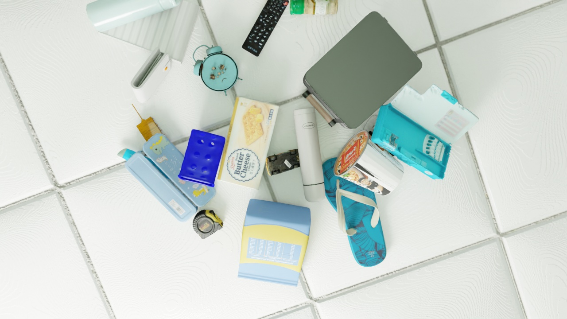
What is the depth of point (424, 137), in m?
0.887
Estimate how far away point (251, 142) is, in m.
0.947
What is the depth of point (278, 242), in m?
0.937
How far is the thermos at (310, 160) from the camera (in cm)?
97.3
